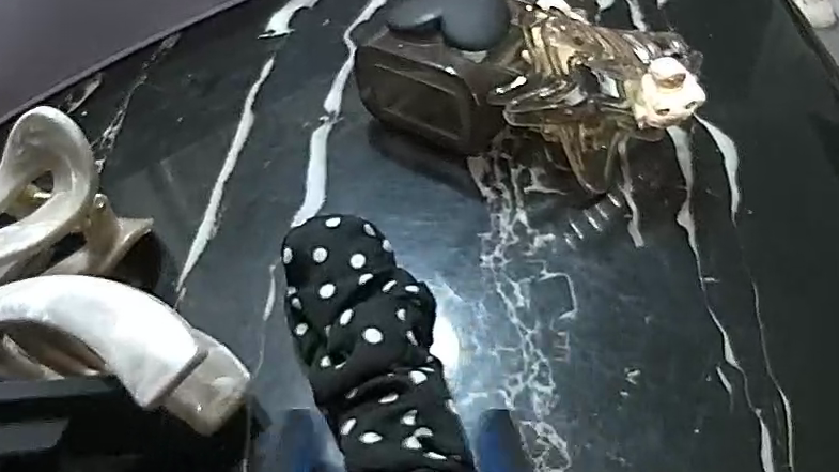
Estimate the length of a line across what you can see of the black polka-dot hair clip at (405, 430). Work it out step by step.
Physical size: about 2.1 cm
Endpoints: (340, 448), (457, 417)
Apparent size = sqrt((457 - 340)^2 + (448 - 417)^2) = 121 px
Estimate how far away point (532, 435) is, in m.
0.131
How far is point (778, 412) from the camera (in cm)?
12.5
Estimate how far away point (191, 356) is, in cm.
11.3
